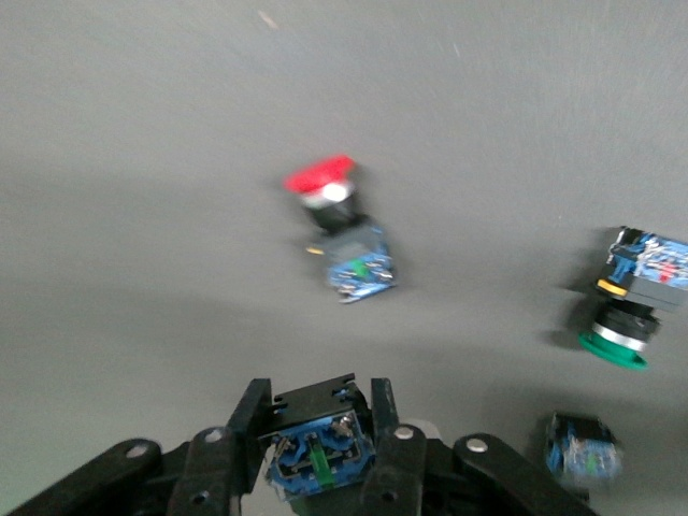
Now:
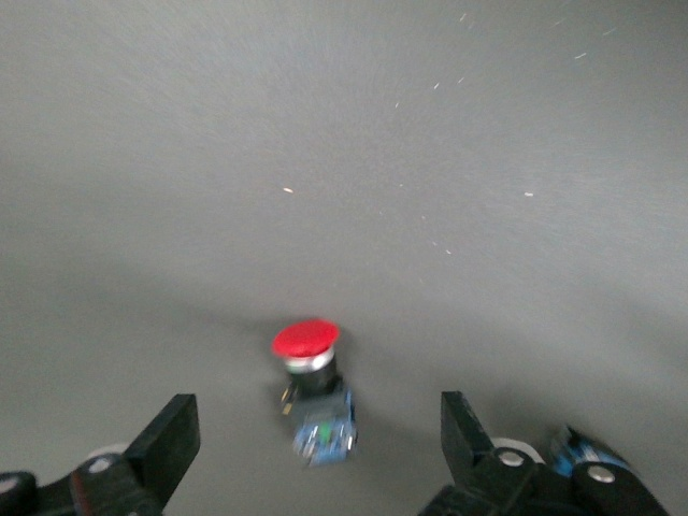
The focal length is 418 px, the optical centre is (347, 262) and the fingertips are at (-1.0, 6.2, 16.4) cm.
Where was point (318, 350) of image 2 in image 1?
[333, 180]
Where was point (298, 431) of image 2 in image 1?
[329, 270]
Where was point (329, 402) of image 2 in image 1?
[357, 236]
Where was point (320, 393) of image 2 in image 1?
[346, 228]
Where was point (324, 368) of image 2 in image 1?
[344, 201]
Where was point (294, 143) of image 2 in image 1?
out of view
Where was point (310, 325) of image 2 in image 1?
[321, 162]
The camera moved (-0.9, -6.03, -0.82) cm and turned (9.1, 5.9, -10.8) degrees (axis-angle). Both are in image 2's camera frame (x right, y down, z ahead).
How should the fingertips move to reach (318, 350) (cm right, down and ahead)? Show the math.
In image 1: (333, 180)
Lens distortion: small
With the camera's turn undone = (333, 180) rotated by (-9.1, -5.9, 10.8) degrees = (300, 242)
Parallax in y = 242 - 350 = -108 px
Pixels from centre = 242 - 262 = -20 px
Depth = (focal length * move down - pixels from centre * move ahead) / parallax = (418 * (-6.03) - (-20) * (-0.82)) / (-108) = (-2520.54 - 16.4) / (-108) = -2536.94 / (-108) = 23.5 cm
Right of the camera = (x - centre x) * depth / focal length = (318 - 347) * 23.5 / 418 = -1.6 cm
Down from the camera = (y - centre y) * depth / focal length = (350 - 262) * 23.5 / 418 = 4.9 cm
Offset = (right, down, depth) - fingertips = (-1.6, 4.9, 23.5) - (-1.0, 6.2, 16.4) = (-0.6, -1.3, 7.1) cm
Is that point where the fingertips would close? no
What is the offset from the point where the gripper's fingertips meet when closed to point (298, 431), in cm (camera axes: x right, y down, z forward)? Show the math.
In image 1: (329, 270)
Lens distortion: small
With the camera's turn undone = (329, 270) rotated by (-9.1, -5.9, 10.8) degrees = (278, 329)
Parallax in y = 329 - 431 = -102 px
Pixels from centre = 329 - 262 = 67 px
Depth = (focal length * move down - pixels from centre * move ahead) / parallax = (418 * (-6.03) - 67 * (-0.82)) / (-102) = (-2520.54 - (-54.94)) / (-102) = -2465.6 / (-102) = 24.2 cm
Right of the camera = (x - centre x) * depth / focal length = (298 - 347) * 24.2 / 418 = -2.8 cm
Down from the camera = (y - centre y) * depth / focal length = (431 - 262) * 24.2 / 418 = 9.8 cm
Offset = (right, down, depth) - fingertips = (-2.8, 9.8, 24.2) - (-1.0, 6.2, 16.4) = (-1.8, 3.6, 7.8) cm
Is that point where the fingertips would close? no
